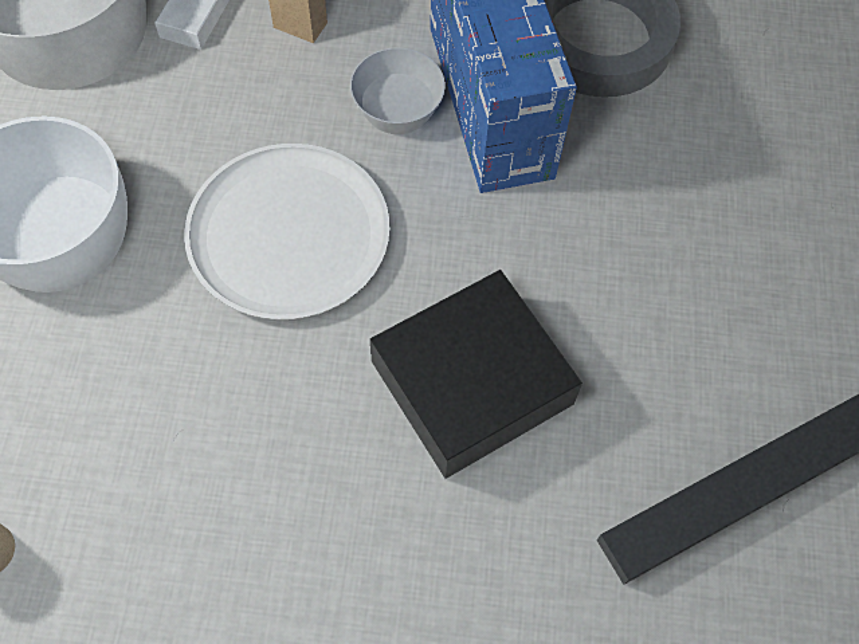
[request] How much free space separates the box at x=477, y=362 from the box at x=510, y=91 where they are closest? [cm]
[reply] About 8cm
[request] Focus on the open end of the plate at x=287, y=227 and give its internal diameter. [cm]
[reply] About 13cm
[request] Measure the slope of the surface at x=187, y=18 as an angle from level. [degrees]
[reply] About 0°
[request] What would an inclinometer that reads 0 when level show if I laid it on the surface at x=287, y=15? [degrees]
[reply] About 90°
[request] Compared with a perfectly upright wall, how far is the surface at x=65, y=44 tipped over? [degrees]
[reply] About 2°
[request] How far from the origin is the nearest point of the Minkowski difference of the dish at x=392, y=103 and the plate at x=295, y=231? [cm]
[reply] About 3cm
